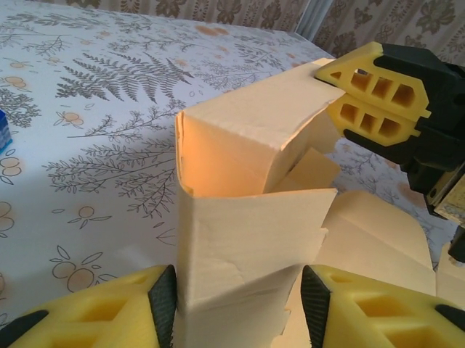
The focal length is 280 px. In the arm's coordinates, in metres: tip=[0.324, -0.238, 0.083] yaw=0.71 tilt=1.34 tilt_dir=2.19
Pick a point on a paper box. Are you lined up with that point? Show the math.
Paper box: pixel (247, 217)
Spot straight below the gripper: (240, 277)
Offset right in the image: about -0.009 m, after correcting for the viewing angle (in raw pixels, the point is right of the landing spot)
Offset up in the image: about 0.001 m
Image right, in the arm's axes = (cos(yaw), sin(yaw)) = (cos(0.71), sin(0.71)) = (0.758, 0.652)
Image up, in the arm's axes = (-sin(yaw), cos(yaw)) = (-0.652, 0.758)
Move = offset right * image right + offset up * image up = -0.009 * (0.758, 0.652) + 0.001 * (-0.652, 0.758) = (-0.007, -0.005) m
Target = tip + move = (0.324, -0.238) + (-0.007, -0.005) = (0.317, -0.243) m
Length of the move = sqrt((-0.007)^2 + (-0.005)^2) = 0.009 m
Lined up (within 0.02 m)? 0.009 < 0.02, so yes
